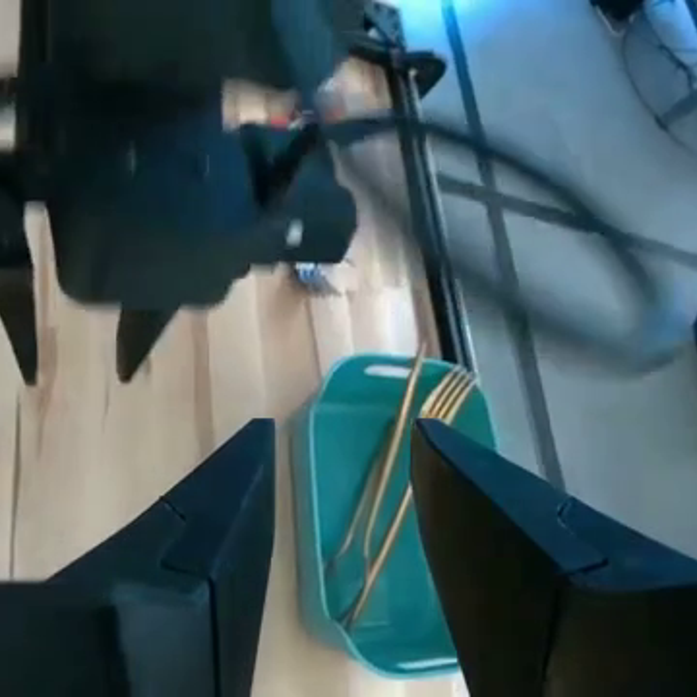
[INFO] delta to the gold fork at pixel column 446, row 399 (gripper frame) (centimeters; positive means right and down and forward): (+10.1, +15.2, +34.3)
